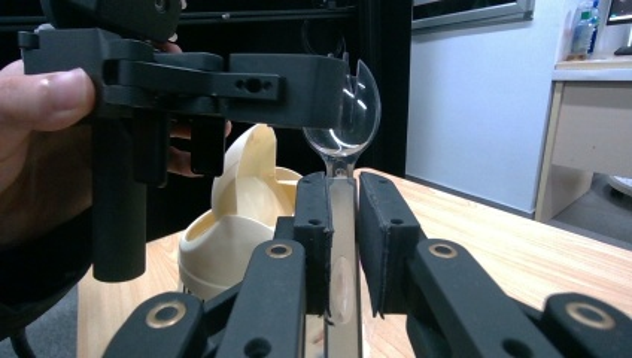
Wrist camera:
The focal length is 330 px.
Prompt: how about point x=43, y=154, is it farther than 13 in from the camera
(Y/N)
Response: N

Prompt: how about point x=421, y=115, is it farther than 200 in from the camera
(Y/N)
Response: N

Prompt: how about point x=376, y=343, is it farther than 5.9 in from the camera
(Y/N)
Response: Y

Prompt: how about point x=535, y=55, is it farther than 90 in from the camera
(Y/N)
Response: N

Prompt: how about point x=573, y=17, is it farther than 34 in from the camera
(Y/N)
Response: Y

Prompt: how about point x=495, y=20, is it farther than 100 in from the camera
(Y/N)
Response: N

